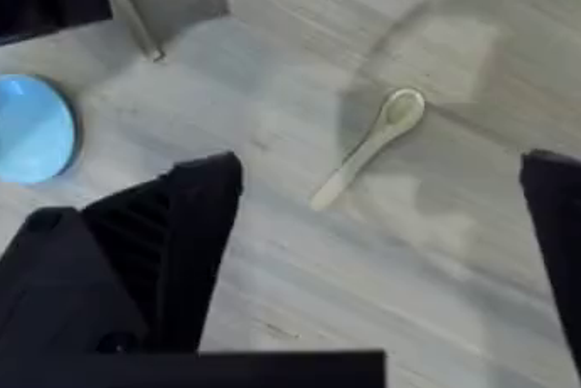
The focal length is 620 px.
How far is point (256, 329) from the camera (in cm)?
46.2
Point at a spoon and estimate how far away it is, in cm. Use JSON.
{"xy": [373, 144], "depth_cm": 42.6}
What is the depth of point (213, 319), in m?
0.464
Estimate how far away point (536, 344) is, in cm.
44.4
